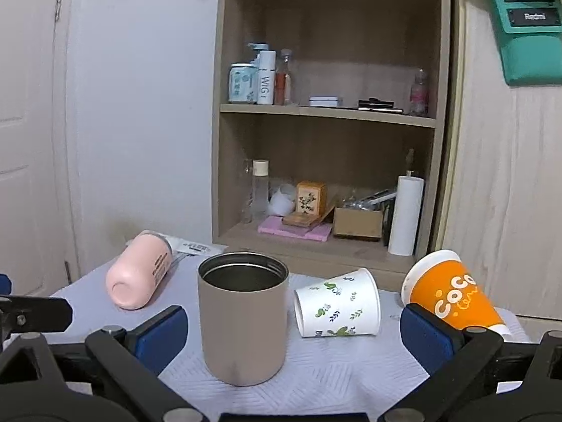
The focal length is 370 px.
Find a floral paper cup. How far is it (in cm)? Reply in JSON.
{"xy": [338, 305], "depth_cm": 37.9}
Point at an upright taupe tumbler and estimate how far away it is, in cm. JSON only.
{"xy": [243, 320], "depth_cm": 28.6}
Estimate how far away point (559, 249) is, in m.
0.620
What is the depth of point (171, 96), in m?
1.219
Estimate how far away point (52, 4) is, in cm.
106.4
